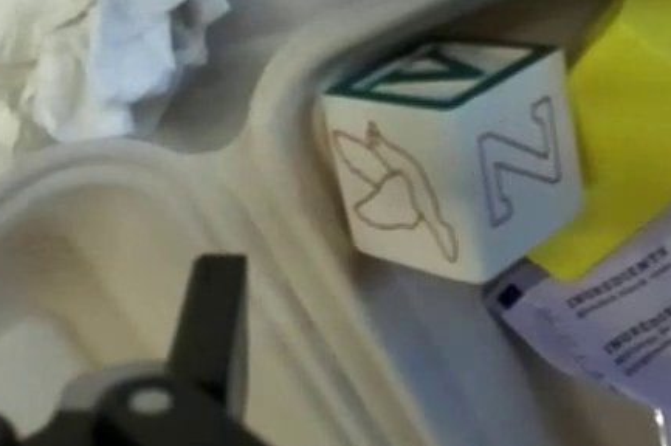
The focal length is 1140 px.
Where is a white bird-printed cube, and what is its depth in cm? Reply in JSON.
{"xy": [448, 116], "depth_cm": 17.2}
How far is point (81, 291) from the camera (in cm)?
24.0
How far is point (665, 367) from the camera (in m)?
0.225
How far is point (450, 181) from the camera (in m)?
0.177
